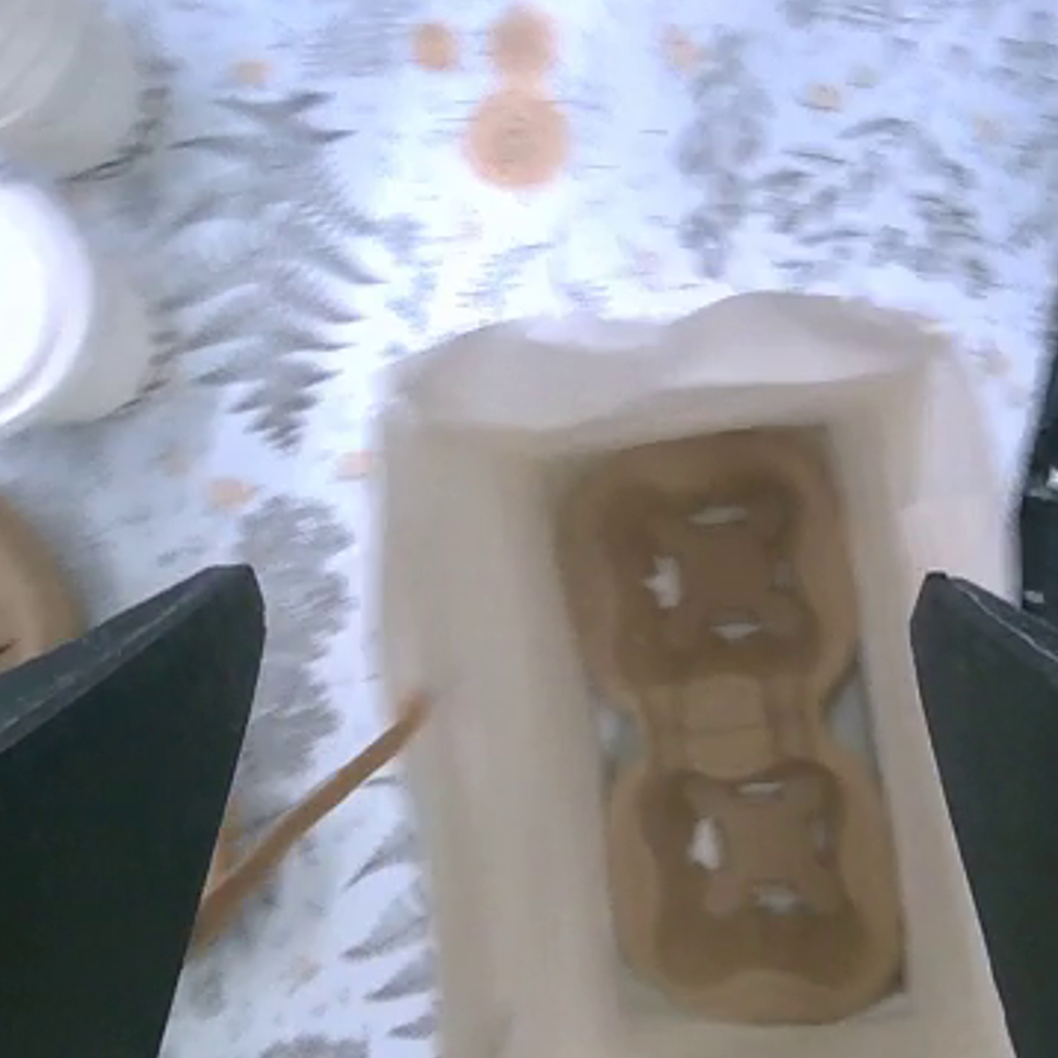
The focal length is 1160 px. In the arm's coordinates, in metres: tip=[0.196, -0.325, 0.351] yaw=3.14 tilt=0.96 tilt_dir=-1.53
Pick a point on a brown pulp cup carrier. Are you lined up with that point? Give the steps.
Brown pulp cup carrier: pixel (710, 583)
Going straight down, the gripper lands at: (644, 568)
Gap right in the picture: about 0.026 m
Gap up in the picture: about -0.006 m
Picture right, in the arm's axes = (cos(yaw), sin(yaw)) = (cos(3.14), sin(3.14)) = (-1.000, 0.002)
Picture up, in the arm's axes = (-sin(yaw), cos(yaw)) = (-0.002, -1.000)
Move = gap right * picture right + gap up * picture up = 0.026 * (-1.000, 0.002) + (-0.006) * (-0.002, -1.000) = (-0.026, 0.006) m
New position = tip + move = (0.196, -0.325) + (-0.026, 0.006) = (0.170, -0.319) m
Distance to move = sqrt((-0.026)^2 + 0.006^2) = 0.027 m
Lined up (within 0.02 m)? 0.027 >= 0.02, so no
